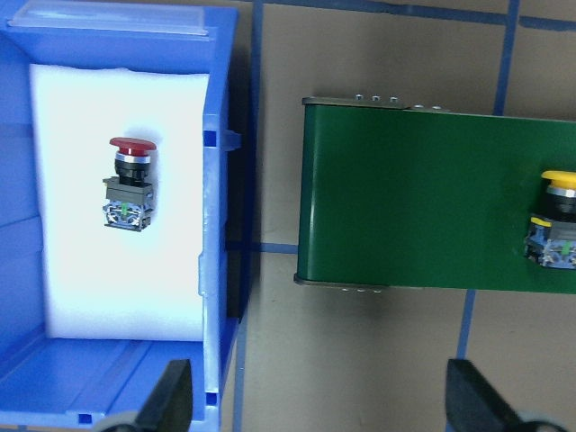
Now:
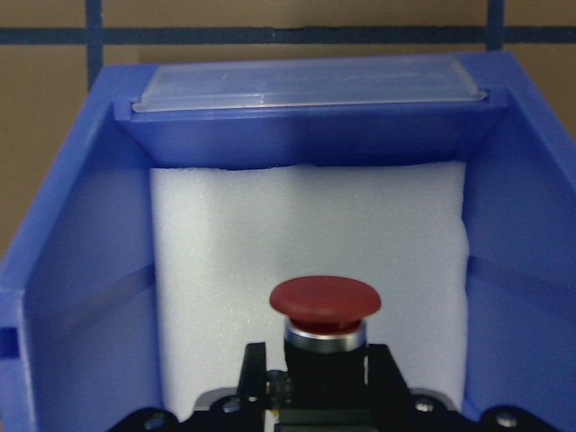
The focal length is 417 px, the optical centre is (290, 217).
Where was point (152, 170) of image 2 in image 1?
[30, 65]
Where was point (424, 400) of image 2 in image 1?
on the gripper
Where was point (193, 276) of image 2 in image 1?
[56, 133]
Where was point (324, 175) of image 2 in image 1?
[136, 76]
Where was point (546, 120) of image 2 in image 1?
[223, 47]
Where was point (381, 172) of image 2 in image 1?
[170, 77]
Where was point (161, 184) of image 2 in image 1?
[37, 75]
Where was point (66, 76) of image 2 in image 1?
out of view
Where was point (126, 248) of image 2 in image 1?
[8, 107]
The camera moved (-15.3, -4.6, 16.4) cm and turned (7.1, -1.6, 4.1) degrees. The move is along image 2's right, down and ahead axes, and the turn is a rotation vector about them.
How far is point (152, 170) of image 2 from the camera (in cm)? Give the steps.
In image 1: (30, 65)
Lens distortion: small
Without the rotation = (30, 65) rotated by (-7.1, 1.6, -4.1) degrees = (46, 141)
Parallax in x = 46 − 152 = -106 px
Pixels from centre = 46 − 290 = -244 px
Depth = (focal length × move right − pixels from centre × move ahead) ÷ parallax = (417 × (-15.3) − (-244) × 16.4) ÷ (-106) = (-6380.1 − (-4001.6)) ÷ (-106) = -2378.5 ÷ (-106) = 22.4 cm
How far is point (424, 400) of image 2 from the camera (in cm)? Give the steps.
In image 1: it moves with the camera, so can't triangulate
Estimated depth ≈ 11.3 cm
